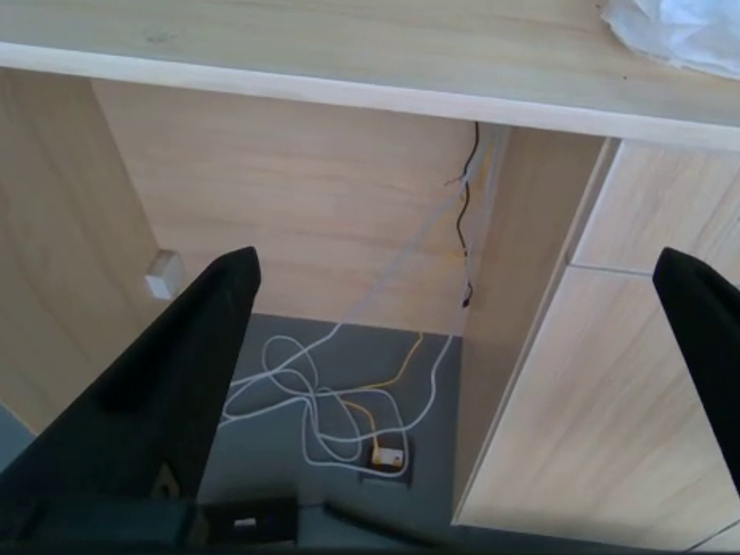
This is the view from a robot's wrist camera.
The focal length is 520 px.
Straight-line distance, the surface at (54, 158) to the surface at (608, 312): eighty-eight centimetres.
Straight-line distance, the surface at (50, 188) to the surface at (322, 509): seventy-eight centimetres.
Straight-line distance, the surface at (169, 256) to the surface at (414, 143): sixty-four centimetres.
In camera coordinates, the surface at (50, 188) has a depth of ninety-two centimetres.
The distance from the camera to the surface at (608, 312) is forty-nine centimetres.
